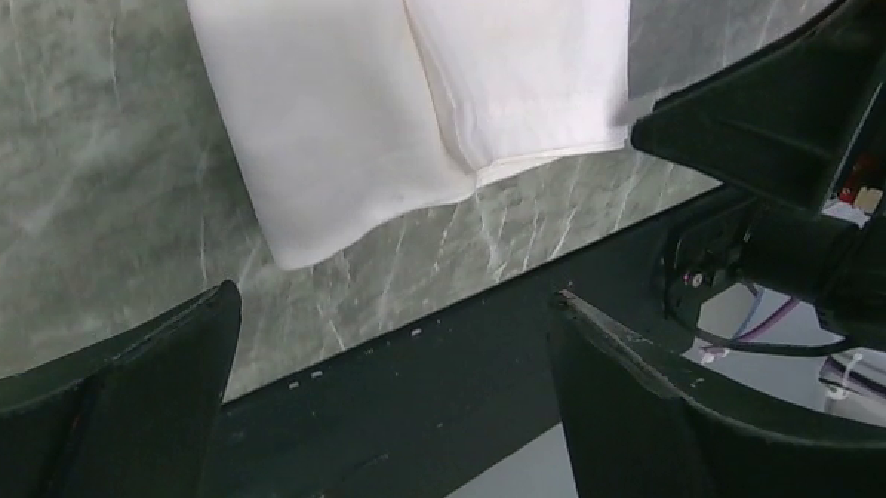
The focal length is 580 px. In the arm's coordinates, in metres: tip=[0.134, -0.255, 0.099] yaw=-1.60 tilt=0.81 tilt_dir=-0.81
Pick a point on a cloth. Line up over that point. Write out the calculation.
Cloth: at (411, 34)
Going straight down, the gripper lands at: (269, 219)
Gap right in the picture ≈ 0.064 m
Gap up in the picture ≈ 0.063 m
Picture right, in the arm's axes = (cos(yaw), sin(yaw)) = (cos(-1.60), sin(-1.60)) = (-0.029, -1.000)
Picture up, in the arm's axes = (-sin(yaw), cos(yaw)) = (1.000, -0.029)
Move = gap right · picture right + gap up · picture up = 0.064 · (-0.029, -1.000) + 0.063 · (1.000, -0.029) = (0.061, -0.066) m
Target = tip + move = (0.134, -0.255) + (0.061, -0.066) = (0.195, -0.321) m
Distance to move = √(0.061² + (-0.066)²) = 0.090 m
Lined up before the move (within 0.02 m)? 0.090 ≥ 0.02, so no
